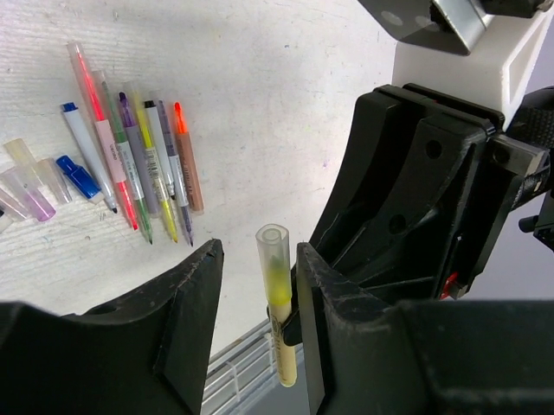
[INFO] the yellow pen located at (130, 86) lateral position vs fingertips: Left 11 centimeters.
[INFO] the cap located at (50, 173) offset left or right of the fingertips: Left 15 centimeters.
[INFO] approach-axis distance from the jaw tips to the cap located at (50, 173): 9 centimeters.
